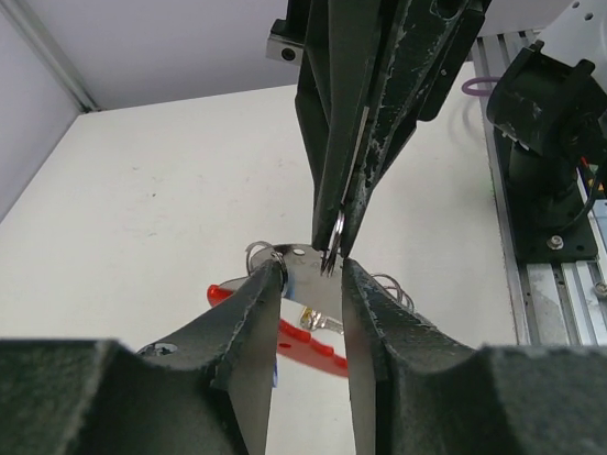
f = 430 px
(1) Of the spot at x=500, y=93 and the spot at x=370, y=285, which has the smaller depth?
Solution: spot at x=370, y=285
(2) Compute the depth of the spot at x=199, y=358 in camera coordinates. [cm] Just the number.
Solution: 6.9
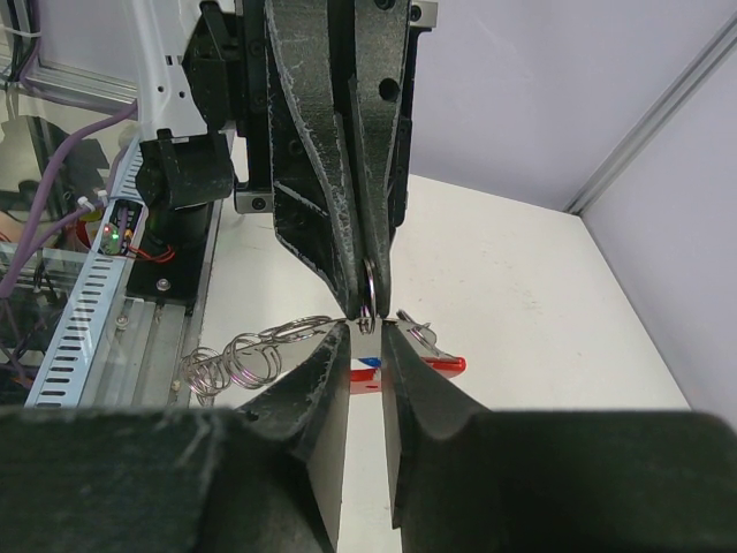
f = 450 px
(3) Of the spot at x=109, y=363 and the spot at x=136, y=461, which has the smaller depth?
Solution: spot at x=136, y=461
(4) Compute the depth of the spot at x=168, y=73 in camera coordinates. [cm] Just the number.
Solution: 39.8
